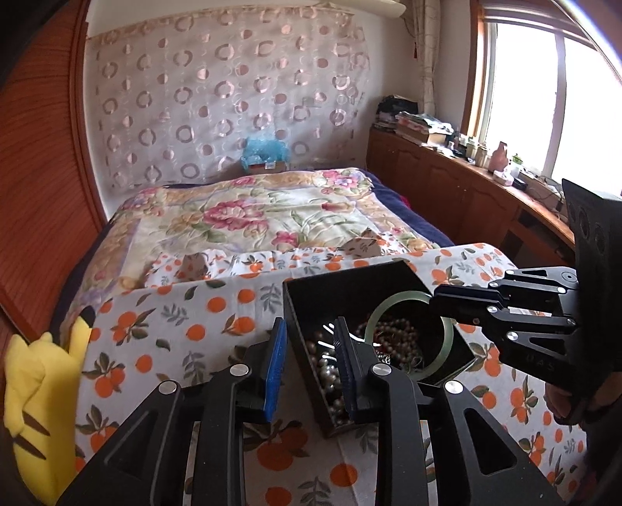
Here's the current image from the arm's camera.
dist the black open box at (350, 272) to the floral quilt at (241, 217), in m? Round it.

0.81 m

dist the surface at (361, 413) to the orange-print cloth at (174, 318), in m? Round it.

0.23 m

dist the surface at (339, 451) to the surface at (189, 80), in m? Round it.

2.03 m

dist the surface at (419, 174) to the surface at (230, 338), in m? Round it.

1.74 m

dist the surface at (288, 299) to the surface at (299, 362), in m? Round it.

0.06 m

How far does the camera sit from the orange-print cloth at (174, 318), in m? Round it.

0.23 m

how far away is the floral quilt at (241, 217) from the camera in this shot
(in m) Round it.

0.94 m

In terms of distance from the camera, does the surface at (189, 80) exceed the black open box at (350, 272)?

Yes

